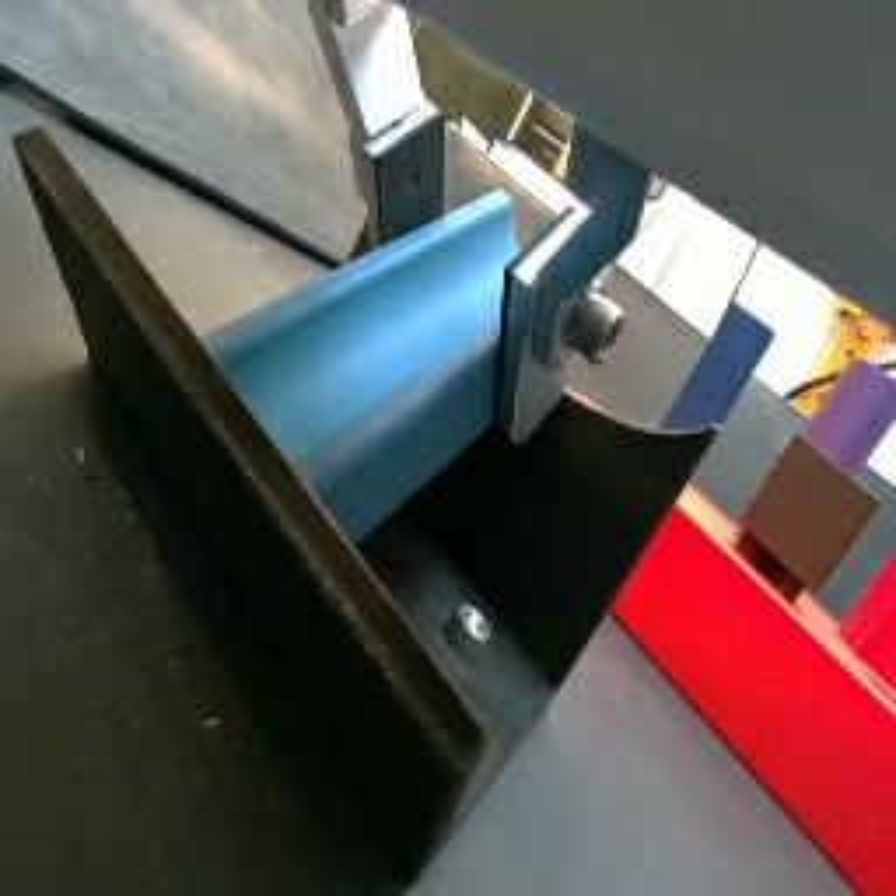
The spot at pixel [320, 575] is 1.3 in above the table.
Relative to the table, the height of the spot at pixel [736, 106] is 3.6 in.
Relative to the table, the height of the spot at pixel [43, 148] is 1.4 in.
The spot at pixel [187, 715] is 0.0 in above the table.
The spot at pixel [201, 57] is 2.0 in above the table.
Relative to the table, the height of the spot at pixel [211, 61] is 2.1 in.
